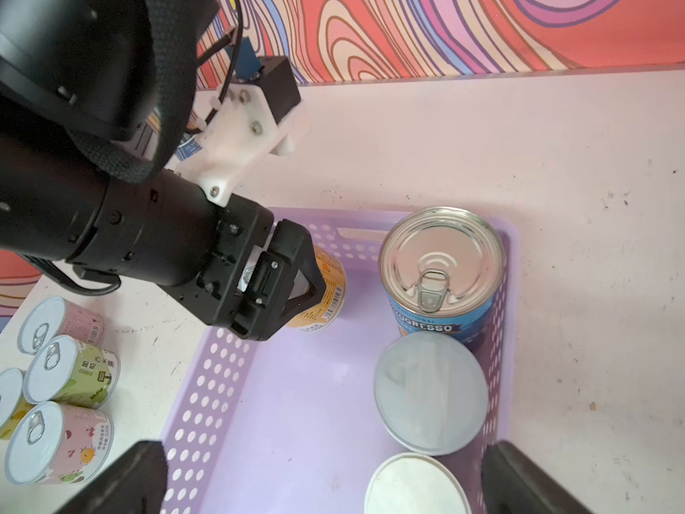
(1) Straight-line distance, gripper fingertips to the taller blue-labelled can near column 441, row 266?
1) 0.175m 2) 0.093m 3) 0.330m
Solution: 1)
